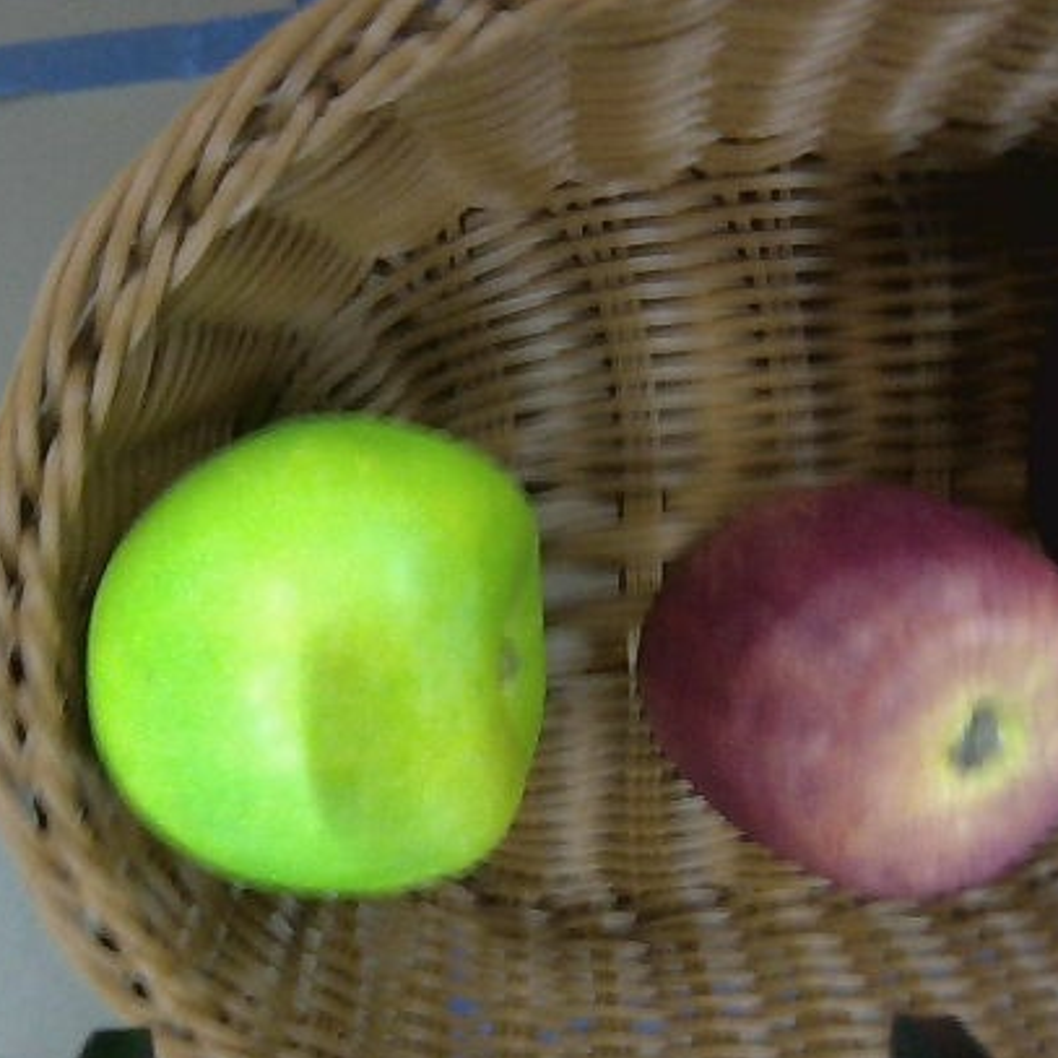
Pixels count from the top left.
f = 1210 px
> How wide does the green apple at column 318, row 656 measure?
roughly 7.9cm
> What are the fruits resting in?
They are resting in a brown woven wicker basket.
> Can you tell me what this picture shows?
It shows a bright green apple and a dark red apple-like fruit lying in a woven wicker basket.
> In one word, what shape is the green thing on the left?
Round
